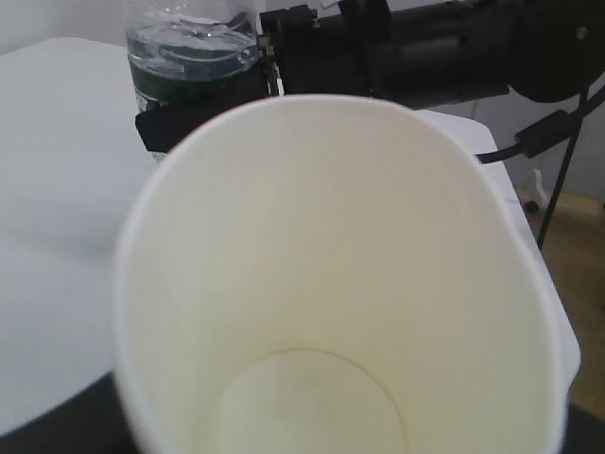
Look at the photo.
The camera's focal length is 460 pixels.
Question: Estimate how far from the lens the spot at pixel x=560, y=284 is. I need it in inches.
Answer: 60.4 inches from the camera.

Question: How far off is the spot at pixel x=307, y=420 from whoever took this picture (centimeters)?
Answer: That's 12.9 centimeters.

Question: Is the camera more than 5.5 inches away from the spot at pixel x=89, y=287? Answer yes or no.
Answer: Yes

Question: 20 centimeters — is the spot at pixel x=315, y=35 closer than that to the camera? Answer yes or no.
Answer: No

